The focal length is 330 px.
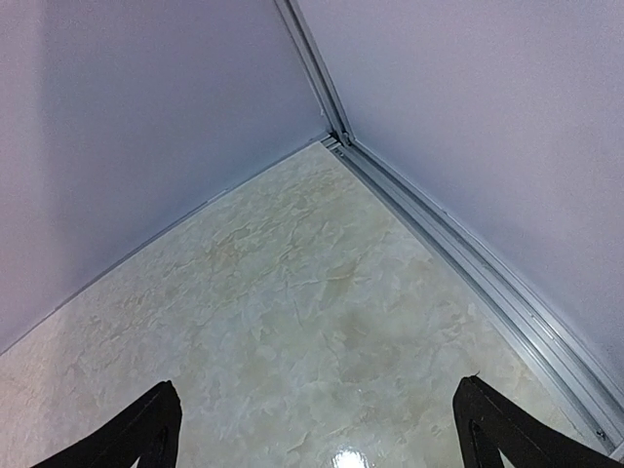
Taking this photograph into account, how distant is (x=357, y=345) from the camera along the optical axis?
0.293 metres

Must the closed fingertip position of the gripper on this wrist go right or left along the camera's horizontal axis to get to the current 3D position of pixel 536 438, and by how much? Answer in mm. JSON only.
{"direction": "right", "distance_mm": 49}

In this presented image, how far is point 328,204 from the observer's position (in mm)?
449

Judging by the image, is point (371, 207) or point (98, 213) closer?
point (371, 207)

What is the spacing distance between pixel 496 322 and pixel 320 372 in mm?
166

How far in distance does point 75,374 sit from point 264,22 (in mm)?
663

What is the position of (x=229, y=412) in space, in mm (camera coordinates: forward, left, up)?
(290, 83, -179)

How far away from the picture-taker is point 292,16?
0.464 metres

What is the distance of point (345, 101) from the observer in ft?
1.726

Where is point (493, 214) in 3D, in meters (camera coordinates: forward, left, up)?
(0.282, -0.170, 0.017)

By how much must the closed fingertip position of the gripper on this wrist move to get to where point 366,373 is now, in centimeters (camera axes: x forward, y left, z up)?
(17.8, -4.5, -7.1)

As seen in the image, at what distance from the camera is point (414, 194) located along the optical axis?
0.419 metres

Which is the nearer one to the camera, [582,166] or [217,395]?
[582,166]

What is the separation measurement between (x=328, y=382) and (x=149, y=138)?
0.486 metres

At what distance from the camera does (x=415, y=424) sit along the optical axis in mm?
223

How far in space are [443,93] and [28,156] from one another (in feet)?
2.130

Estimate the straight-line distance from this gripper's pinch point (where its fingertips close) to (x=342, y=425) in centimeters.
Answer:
18.8

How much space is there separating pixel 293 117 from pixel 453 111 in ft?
1.274

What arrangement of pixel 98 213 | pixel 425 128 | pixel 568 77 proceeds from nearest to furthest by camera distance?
pixel 568 77 → pixel 425 128 → pixel 98 213

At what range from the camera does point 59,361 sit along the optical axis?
45.4 centimetres

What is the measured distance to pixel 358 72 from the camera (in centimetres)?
40.3

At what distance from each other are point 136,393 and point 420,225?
0.410 meters

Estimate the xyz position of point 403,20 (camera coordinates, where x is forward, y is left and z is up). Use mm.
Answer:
(241, -78, 183)

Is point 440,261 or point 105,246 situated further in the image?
point 105,246

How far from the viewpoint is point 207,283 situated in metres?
0.436

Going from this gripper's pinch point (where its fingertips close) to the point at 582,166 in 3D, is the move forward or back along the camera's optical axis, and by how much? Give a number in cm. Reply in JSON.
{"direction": "forward", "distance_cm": 5.8}

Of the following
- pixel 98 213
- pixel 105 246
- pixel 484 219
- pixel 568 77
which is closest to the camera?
pixel 568 77
